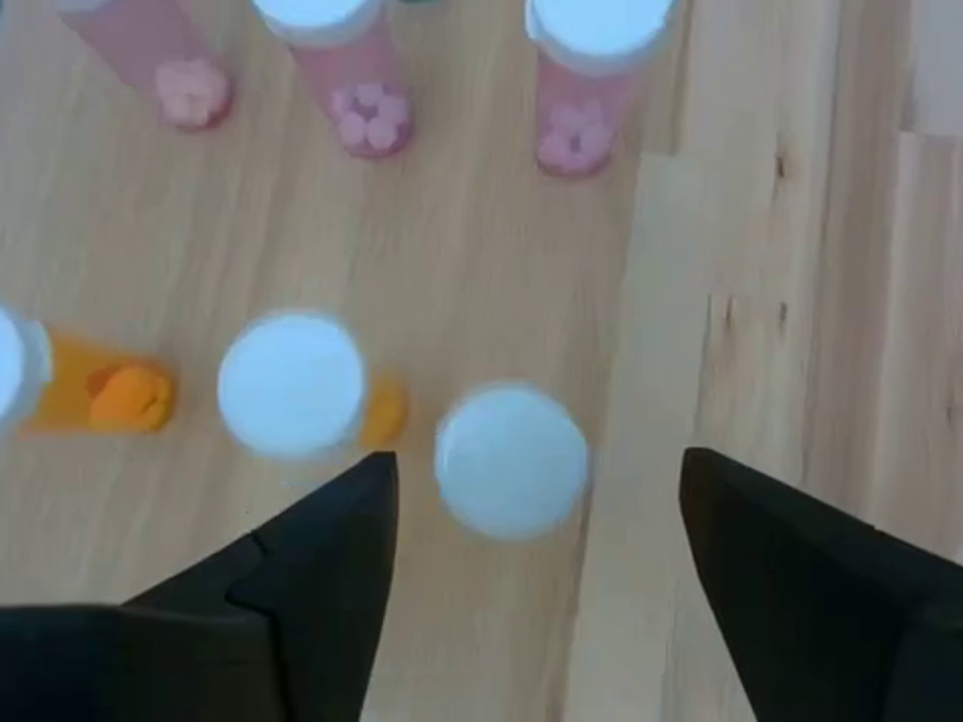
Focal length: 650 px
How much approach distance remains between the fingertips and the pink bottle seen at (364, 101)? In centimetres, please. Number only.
8.0
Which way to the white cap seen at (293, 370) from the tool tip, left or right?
left
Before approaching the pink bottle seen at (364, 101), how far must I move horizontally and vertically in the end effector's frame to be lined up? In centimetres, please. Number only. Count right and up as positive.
(-4.0, 6.3)
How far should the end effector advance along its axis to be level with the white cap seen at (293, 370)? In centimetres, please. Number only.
1.1
